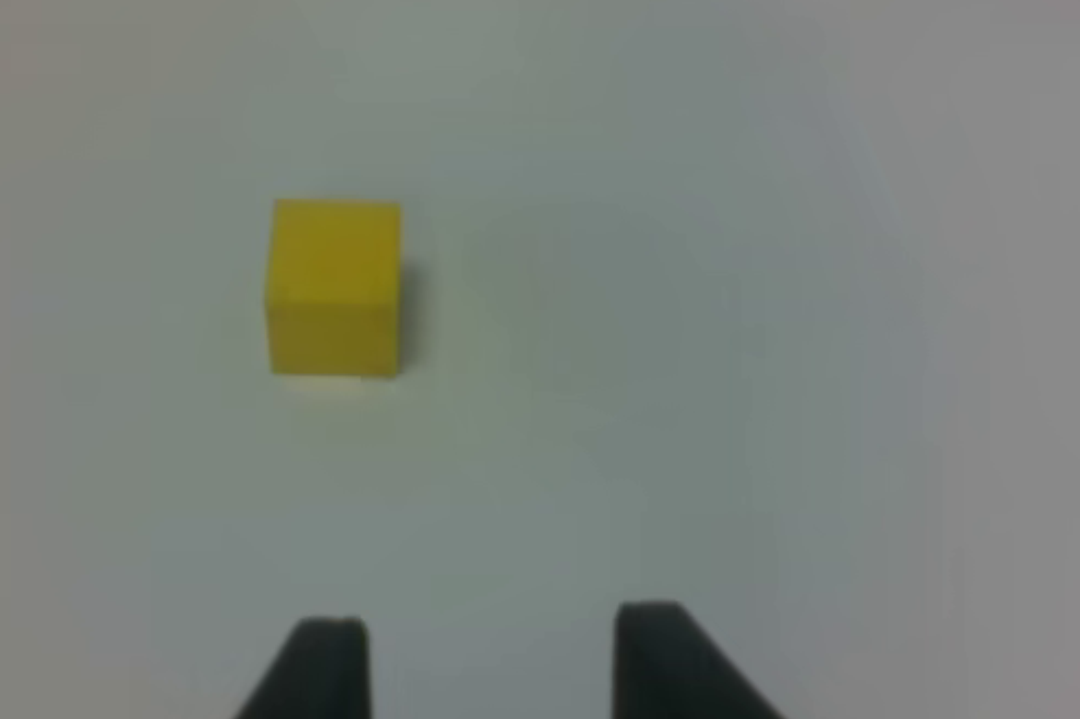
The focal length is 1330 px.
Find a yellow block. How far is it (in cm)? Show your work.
Position in the image: (331, 285)
Endpoints: (333, 199), (333, 374)
Apparent span = 374 - 199 = 175 px
Physical span ≈ 5.5 cm
Distance from the camera = focal length · physical span / apparent span = 1330 · 5.5 / 175 = 41.8 cm
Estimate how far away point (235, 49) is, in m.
0.51
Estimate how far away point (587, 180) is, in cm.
47.7
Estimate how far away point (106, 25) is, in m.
0.51
